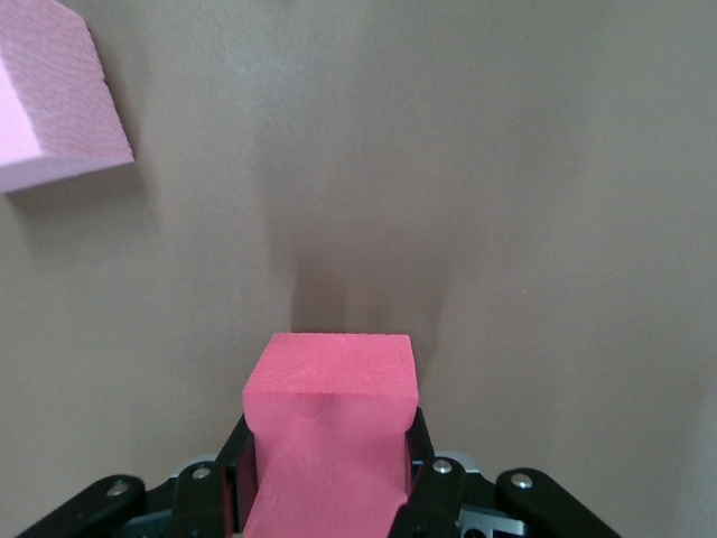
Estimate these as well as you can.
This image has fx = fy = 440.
1. Camera distance of the red block seen at <332, 420>?
13.7cm
2. In this picture, how far from the camera is pixel <382, 321>?
21.1cm
3. Estimate how far from the lens pixel <155, 445> is.
21.7cm
4. Is distance camera to pixel <66, 362> smaller than 50cm? True or false?
true
